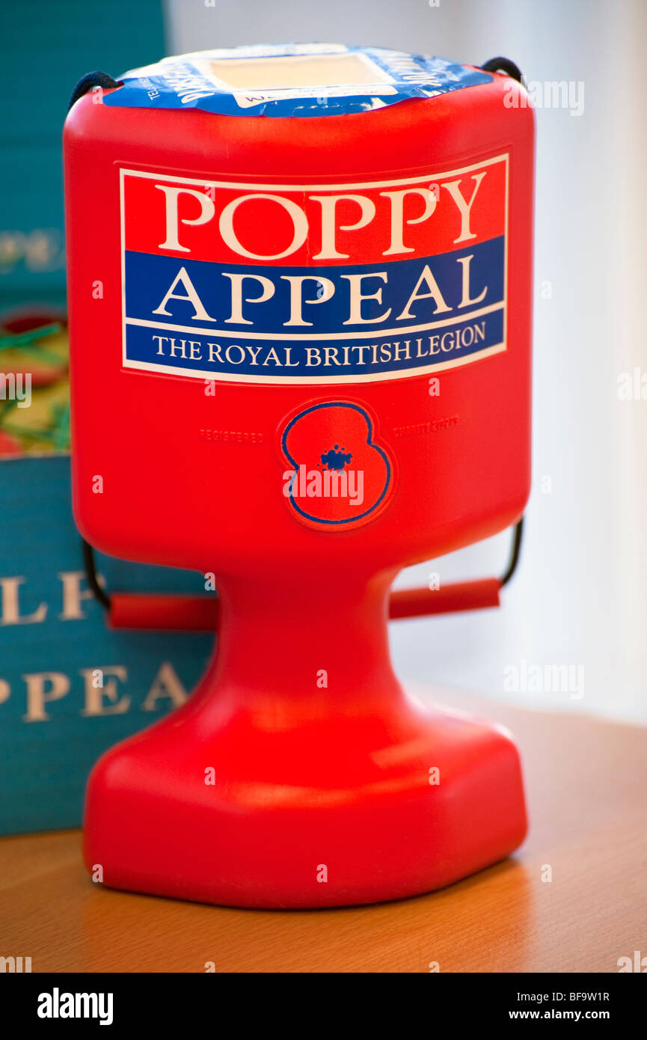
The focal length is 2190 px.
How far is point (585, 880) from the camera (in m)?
0.648
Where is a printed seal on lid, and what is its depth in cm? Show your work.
Location: (292, 81)
Endpoints: (107, 96), (491, 75)
Size in the image = √((491 - 107)² + (96 - 75)²) = 385 px
True size ≈ 10.9 cm
Depth = focal length × true size / size in the image = 2190 × 10.9 / 385 = 62.0 cm
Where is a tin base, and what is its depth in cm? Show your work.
Location: (307, 808)
Endpoints: (88, 821), (522, 796)
Size in the image = √((522 - 88)² + (821 - 796)²) = 435 px
True size ≈ 12.4 cm
Depth = focal length × true size / size in the image = 2190 × 12.4 / 435 = 62.4 cm
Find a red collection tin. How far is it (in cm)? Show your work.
Location: (301, 447)
Endpoints: (301, 53), (301, 901)
Size in the image = 901 - 53 = 848 px
True size ≈ 23.4 cm
Depth = focal length × true size / size in the image = 2190 × 23.4 / 848 = 60.4 cm
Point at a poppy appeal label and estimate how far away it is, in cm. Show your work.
Location: (313, 277)
Endpoints: (123, 283), (503, 267)
Size in the image = √((503 - 123)² + (283 - 267)²) = 380 px
True size ≈ 10.2 cm
Depth = focal length × true size / size in the image = 2190 × 10.2 / 380 = 58.8 cm
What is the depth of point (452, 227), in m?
0.596
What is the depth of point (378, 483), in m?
0.599
